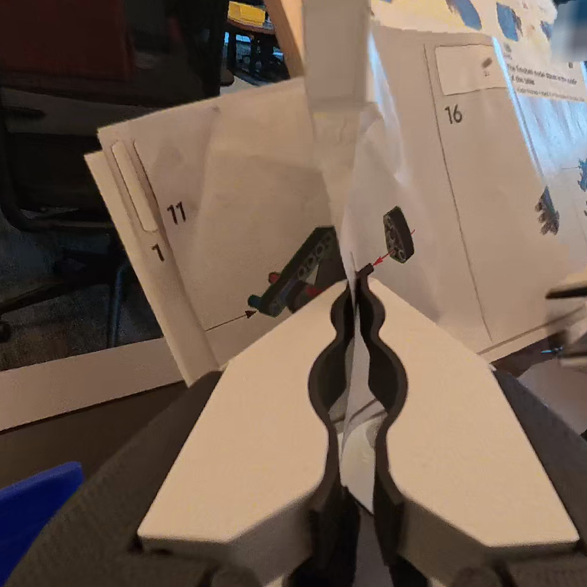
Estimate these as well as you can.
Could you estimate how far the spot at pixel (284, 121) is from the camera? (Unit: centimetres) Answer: 16.3
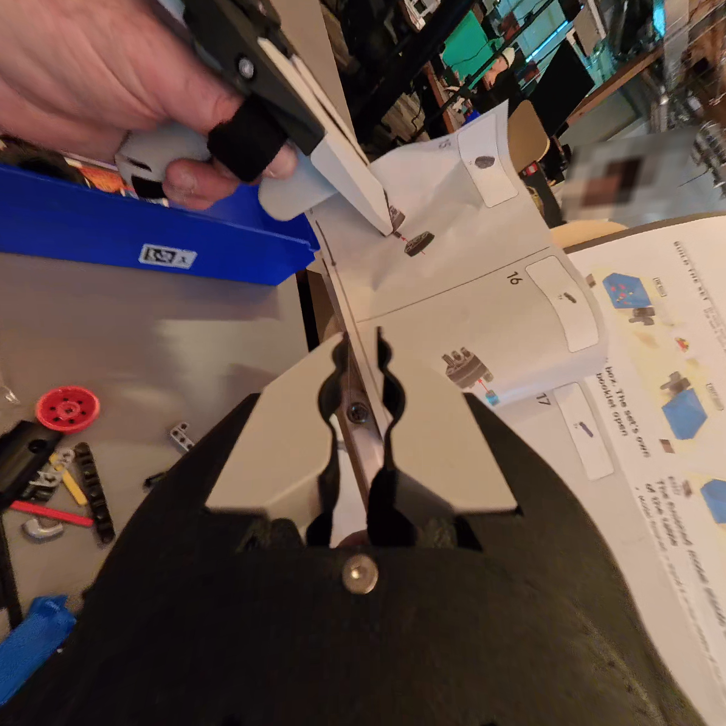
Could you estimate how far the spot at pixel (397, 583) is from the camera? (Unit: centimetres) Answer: 4.8
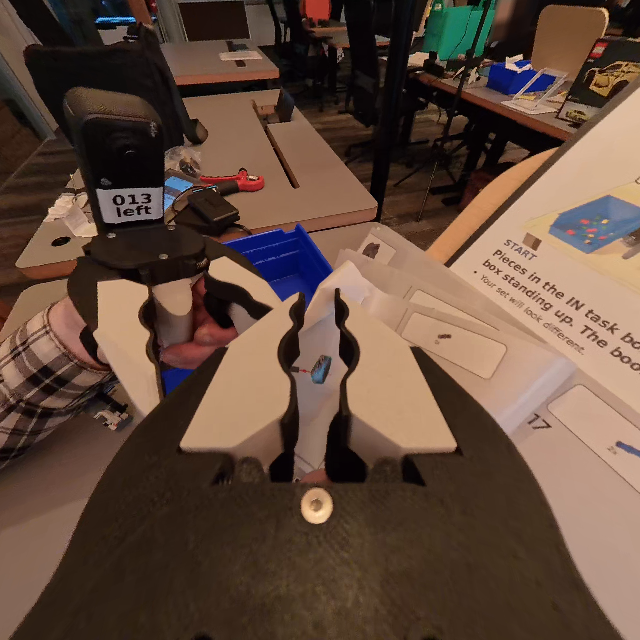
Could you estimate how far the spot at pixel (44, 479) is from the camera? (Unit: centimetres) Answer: 32.3
